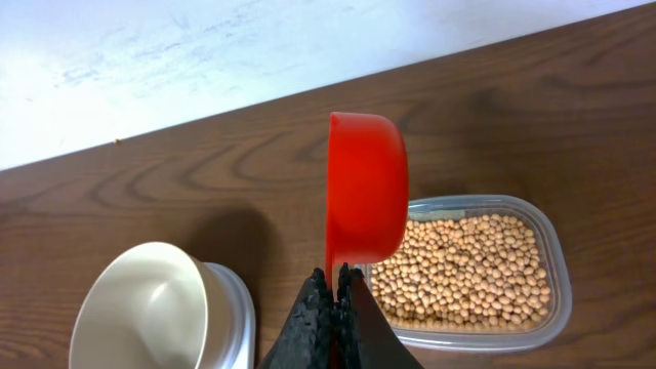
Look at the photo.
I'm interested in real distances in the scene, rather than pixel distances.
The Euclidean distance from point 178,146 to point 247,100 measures 14 cm.
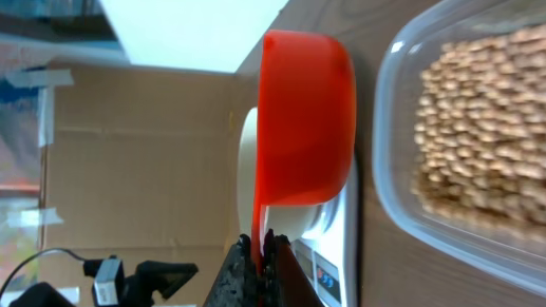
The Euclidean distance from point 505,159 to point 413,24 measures 8 cm.
